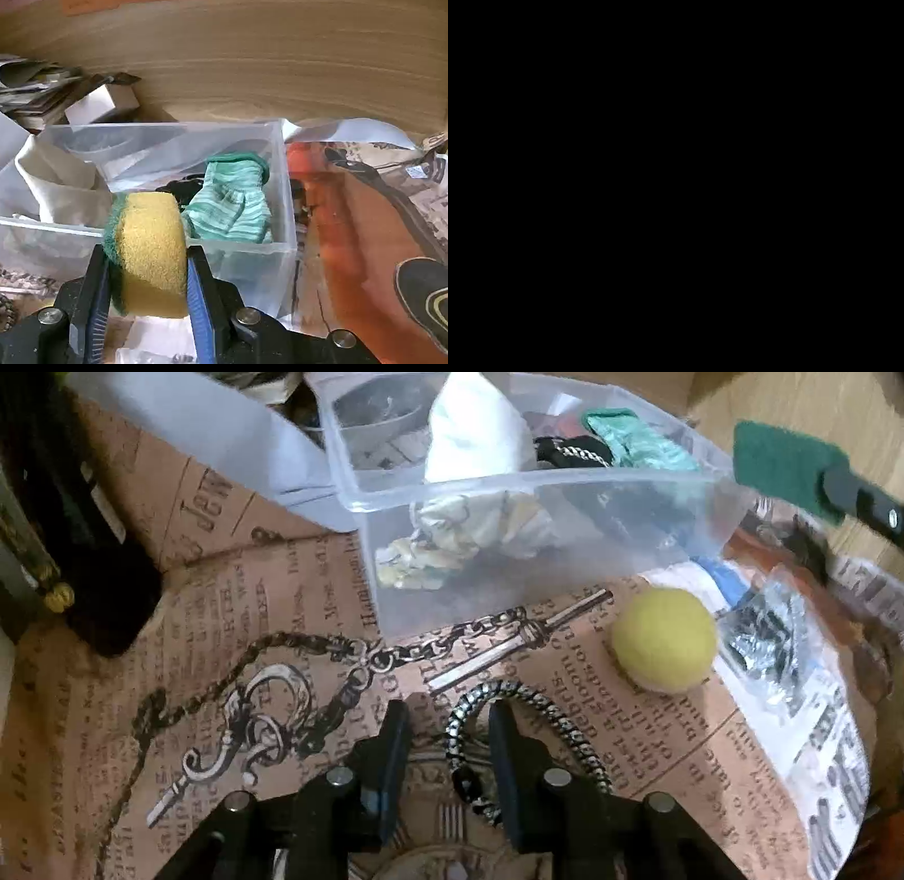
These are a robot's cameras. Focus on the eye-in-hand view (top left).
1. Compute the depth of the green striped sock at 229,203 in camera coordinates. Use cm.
around 24.2 cm
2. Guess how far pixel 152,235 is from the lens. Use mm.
around 114 mm
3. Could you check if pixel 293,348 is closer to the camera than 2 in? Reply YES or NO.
NO
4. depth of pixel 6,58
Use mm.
around 318 mm
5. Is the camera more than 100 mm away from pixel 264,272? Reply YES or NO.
YES
